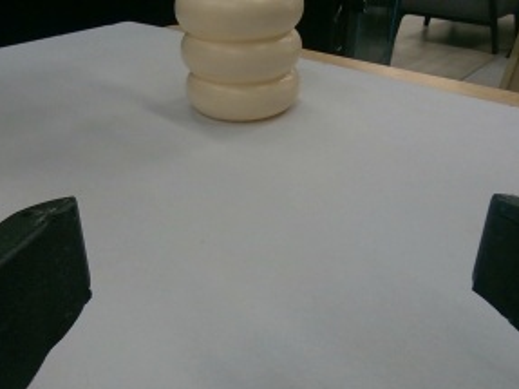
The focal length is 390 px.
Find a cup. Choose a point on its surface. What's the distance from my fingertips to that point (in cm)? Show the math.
Where the fingertips would meet: at (283, 239), depth ≈ 11.2 cm
Cup: at (239, 60), depth ≈ 30.1 cm
Forward = object depth − fingertip depth = 30.1 − 11.2 = 18.9 cm
Right of the fingertips ≈ -1.9 cm
Down from the fingertips ≈ -12.6 cm
Total distance = √(forward² + right² + down²) = √(18.9² + (-1.9)² + (-12.6)²) = 22.8 cm
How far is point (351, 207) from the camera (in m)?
0.237
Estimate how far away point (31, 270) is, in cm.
6.8
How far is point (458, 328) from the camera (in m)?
0.166
